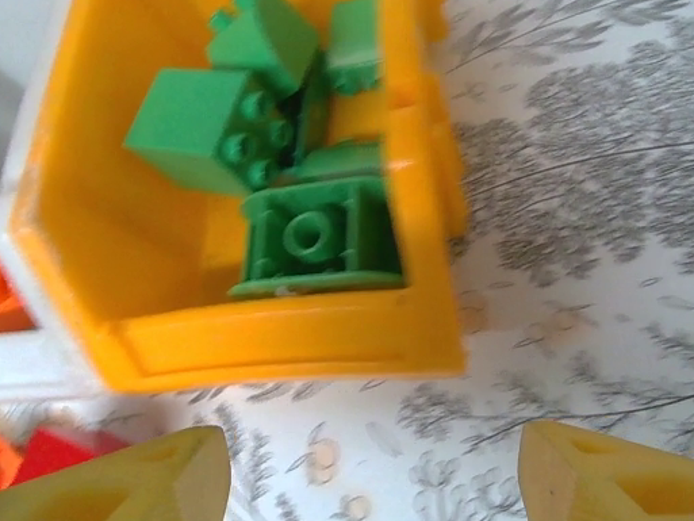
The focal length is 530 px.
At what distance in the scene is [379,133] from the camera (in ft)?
0.695

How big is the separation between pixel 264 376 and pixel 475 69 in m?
0.145

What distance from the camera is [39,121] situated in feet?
0.545

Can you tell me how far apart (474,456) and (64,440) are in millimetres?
135

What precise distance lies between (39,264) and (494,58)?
0.178m

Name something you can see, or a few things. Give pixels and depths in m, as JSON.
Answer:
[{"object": "yellow-orange bin", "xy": [269, 343], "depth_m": 0.157}, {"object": "green bricks", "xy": [317, 241], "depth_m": 0.165}]

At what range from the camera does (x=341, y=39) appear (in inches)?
8.31

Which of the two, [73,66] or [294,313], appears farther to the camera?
[73,66]

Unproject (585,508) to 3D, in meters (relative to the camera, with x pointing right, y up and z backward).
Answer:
(0.031, -0.032, -0.068)

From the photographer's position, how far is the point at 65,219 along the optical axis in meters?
0.161

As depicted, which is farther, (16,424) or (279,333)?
(16,424)

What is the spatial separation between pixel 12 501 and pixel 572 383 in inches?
5.66

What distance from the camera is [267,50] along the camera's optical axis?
18.4 centimetres

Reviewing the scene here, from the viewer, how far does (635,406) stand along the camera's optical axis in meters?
0.151

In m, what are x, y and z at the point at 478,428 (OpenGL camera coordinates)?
(0.041, -0.052, -0.164)

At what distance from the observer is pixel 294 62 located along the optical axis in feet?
0.627

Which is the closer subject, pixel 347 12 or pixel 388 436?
pixel 388 436

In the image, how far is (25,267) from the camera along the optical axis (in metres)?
0.159
